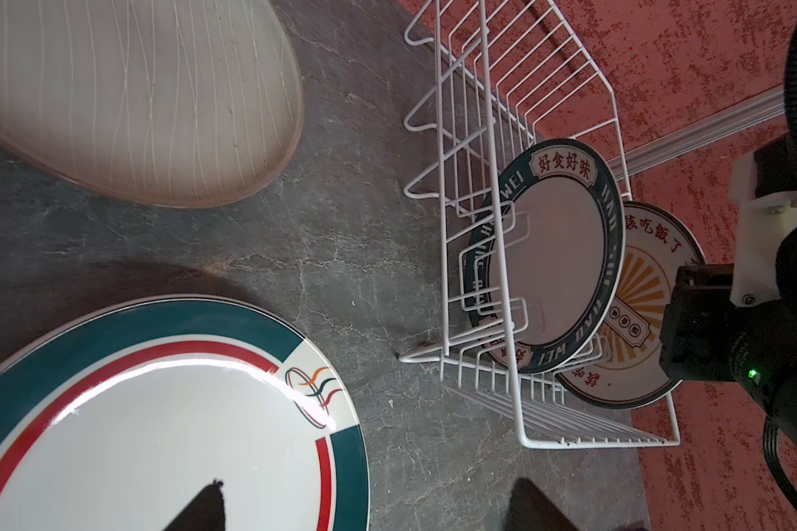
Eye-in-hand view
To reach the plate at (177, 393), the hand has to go left.
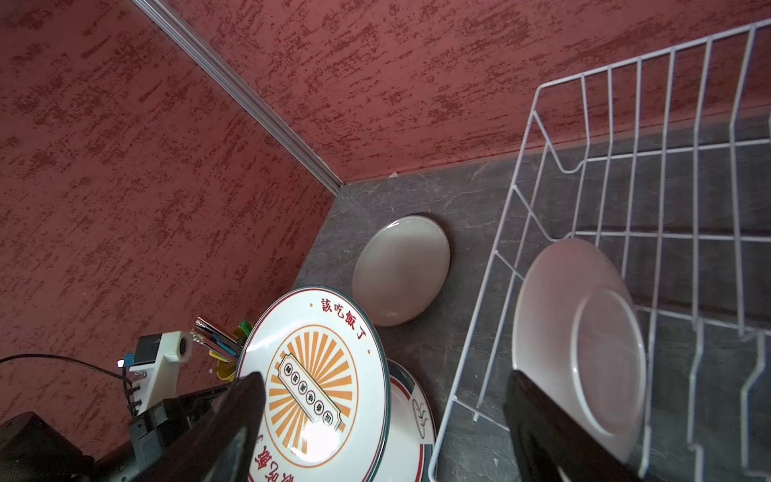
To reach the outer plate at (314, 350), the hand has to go left.
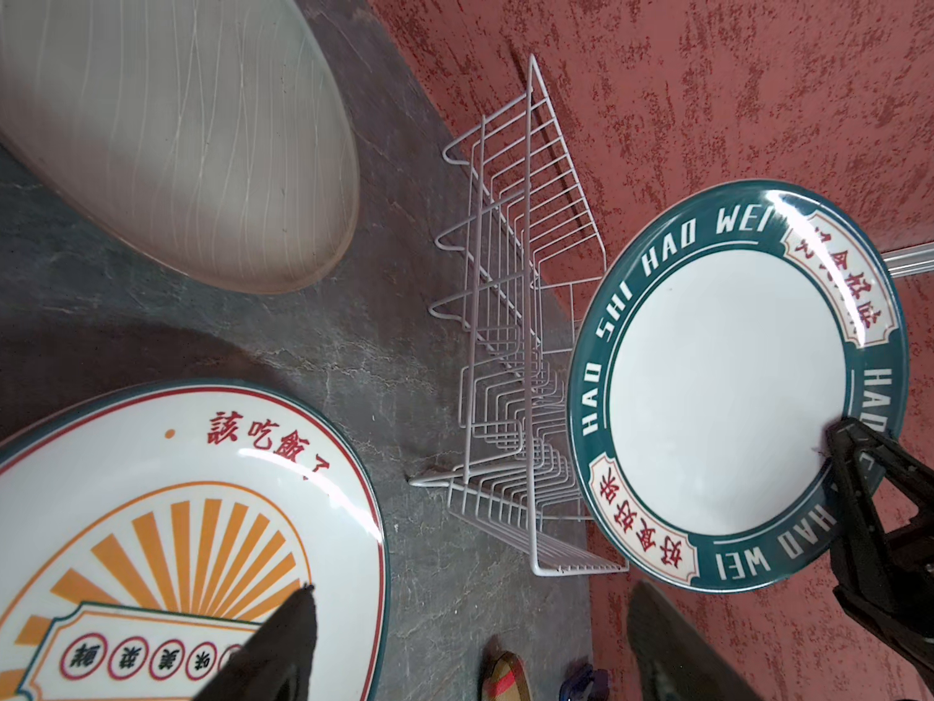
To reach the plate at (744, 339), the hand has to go right.
